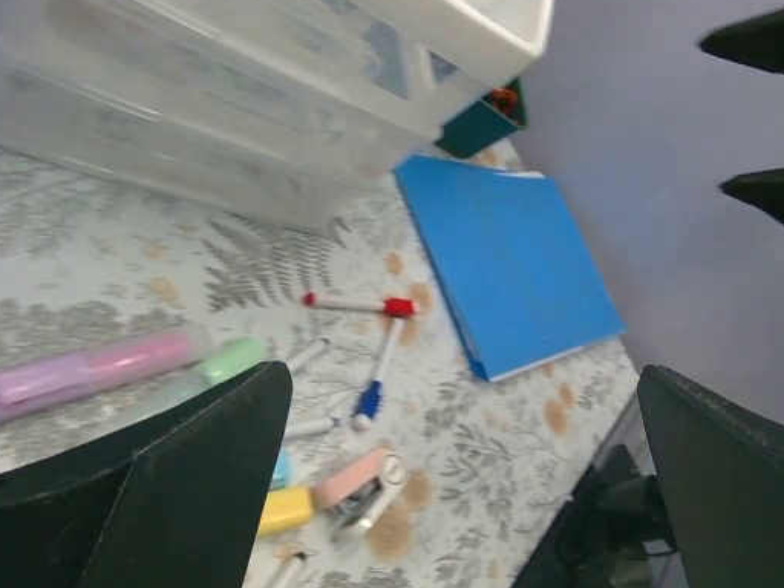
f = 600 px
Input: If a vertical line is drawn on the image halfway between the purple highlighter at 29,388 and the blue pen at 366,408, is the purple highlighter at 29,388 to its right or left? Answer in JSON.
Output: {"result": "left"}
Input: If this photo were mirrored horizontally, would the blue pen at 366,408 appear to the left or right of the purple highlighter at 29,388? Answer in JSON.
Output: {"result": "left"}
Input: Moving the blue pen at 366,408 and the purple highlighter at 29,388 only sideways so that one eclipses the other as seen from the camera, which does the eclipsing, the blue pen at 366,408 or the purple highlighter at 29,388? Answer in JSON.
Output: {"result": "the purple highlighter"}
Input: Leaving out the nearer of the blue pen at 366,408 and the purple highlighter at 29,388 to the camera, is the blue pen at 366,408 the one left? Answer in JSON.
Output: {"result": "yes"}
